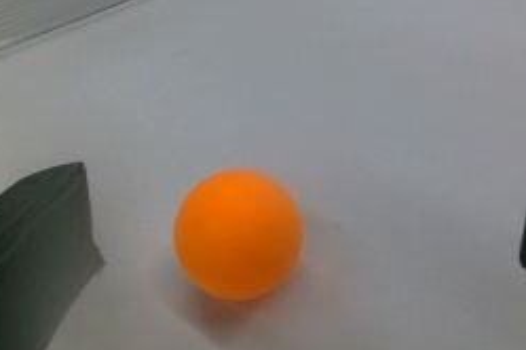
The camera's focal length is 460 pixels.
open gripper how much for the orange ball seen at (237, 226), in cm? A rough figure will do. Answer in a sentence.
The real width of the orange ball seen at (237, 226) is roughly 4 cm.
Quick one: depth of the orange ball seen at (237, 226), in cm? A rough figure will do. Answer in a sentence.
The orange ball seen at (237, 226) appears at a camera distance of 13 cm.
